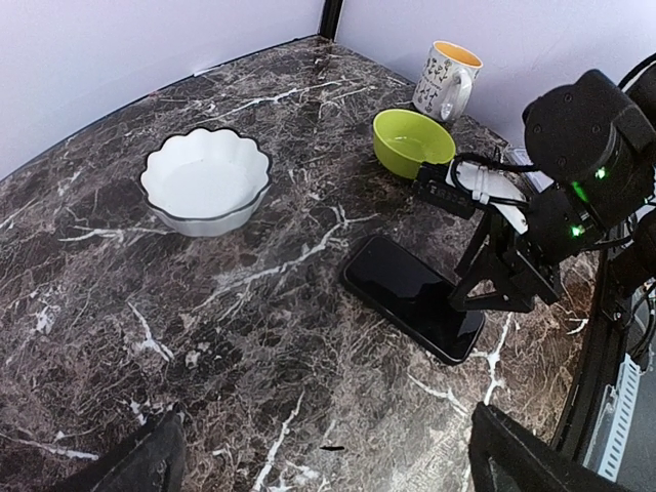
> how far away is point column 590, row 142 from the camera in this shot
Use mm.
139 millimeters.
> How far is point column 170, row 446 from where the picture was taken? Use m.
0.083 meters, roughly.
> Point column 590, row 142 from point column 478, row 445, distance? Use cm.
I'd say 15.5 centimeters.
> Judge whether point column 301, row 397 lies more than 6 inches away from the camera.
Yes.
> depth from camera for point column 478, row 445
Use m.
I'd say 0.086 meters.
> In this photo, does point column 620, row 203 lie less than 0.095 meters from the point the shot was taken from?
No.
